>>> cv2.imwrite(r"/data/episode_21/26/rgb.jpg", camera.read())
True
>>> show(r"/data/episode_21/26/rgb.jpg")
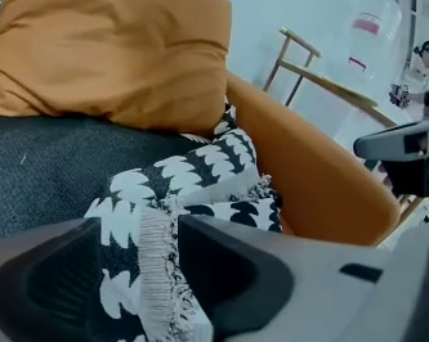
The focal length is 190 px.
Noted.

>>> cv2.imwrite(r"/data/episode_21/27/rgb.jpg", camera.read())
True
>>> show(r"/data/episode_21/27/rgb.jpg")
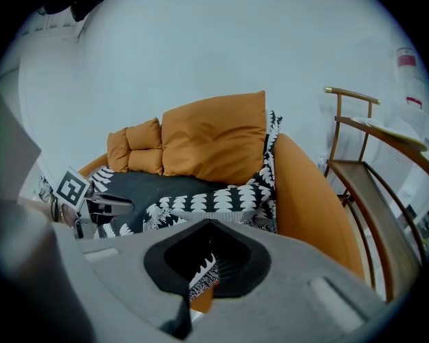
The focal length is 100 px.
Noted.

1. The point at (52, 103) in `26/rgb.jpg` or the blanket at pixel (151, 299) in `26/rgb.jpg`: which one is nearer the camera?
The blanket at pixel (151, 299) in `26/rgb.jpg`.
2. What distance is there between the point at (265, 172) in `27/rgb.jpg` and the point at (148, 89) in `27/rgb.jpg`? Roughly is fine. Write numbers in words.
Eighty-two centimetres.
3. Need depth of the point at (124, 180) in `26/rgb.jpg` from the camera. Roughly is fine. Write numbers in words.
Nineteen centimetres.
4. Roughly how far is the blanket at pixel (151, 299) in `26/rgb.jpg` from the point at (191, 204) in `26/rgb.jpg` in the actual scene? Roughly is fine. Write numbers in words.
Eleven centimetres.
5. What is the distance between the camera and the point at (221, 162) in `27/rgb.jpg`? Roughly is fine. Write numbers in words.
Thirty-eight centimetres.
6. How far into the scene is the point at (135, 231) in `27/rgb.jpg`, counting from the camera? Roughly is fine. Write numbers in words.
Twenty-seven centimetres.
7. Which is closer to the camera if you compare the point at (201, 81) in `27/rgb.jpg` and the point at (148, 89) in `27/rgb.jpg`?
The point at (201, 81) in `27/rgb.jpg`.
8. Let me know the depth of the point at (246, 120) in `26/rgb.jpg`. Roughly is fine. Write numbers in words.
Fifty centimetres.
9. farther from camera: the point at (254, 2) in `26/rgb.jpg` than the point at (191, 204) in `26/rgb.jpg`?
Yes.
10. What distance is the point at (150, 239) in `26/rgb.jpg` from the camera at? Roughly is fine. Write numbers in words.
Seventeen centimetres.
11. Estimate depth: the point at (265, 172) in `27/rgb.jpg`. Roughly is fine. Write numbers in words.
Thirty-three centimetres.
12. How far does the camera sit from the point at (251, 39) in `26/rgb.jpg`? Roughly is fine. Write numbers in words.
Sixty-eight centimetres.
